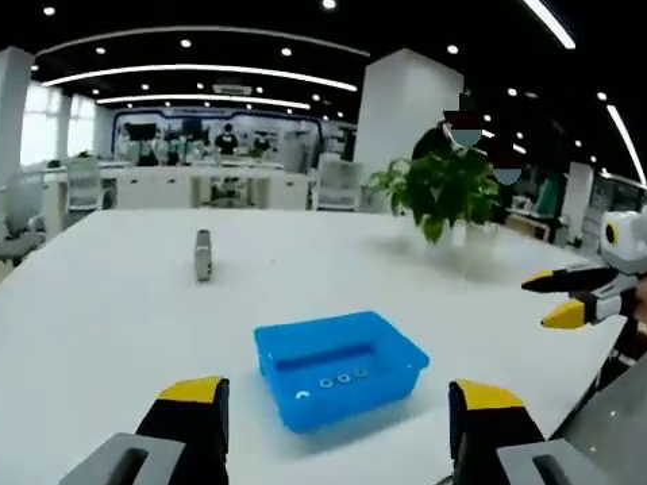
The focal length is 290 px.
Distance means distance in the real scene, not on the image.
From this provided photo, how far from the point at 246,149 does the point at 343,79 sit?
2.28m

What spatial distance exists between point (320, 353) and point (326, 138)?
5.49m

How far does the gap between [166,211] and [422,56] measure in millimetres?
3331

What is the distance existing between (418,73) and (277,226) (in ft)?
9.89

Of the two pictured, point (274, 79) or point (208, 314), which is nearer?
point (208, 314)

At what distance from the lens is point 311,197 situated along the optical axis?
3053mm

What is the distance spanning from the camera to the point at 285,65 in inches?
168.04

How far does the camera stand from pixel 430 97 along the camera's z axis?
295.8 cm

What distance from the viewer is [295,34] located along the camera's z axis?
119.51 inches

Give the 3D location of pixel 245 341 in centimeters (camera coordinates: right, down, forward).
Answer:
(-10.8, 13.4, 36.2)

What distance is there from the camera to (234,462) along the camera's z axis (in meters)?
0.18

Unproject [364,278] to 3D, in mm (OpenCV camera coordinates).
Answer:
(88, 80, 609)

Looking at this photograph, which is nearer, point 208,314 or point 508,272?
point 208,314

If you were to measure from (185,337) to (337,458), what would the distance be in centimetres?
25.3

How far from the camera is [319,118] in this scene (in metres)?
5.30

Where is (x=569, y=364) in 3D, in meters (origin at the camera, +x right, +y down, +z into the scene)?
(0.416, 0.210, 0.316)

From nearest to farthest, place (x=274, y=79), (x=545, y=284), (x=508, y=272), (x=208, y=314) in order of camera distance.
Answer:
(x=545, y=284) → (x=208, y=314) → (x=508, y=272) → (x=274, y=79)

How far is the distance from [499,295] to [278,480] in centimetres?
61.6

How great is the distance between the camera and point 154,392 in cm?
23.9

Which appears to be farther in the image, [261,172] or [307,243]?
[261,172]

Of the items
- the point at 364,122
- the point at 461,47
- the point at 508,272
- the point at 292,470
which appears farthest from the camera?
the point at 364,122

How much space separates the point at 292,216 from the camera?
3.625 feet

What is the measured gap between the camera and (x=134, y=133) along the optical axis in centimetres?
440.6
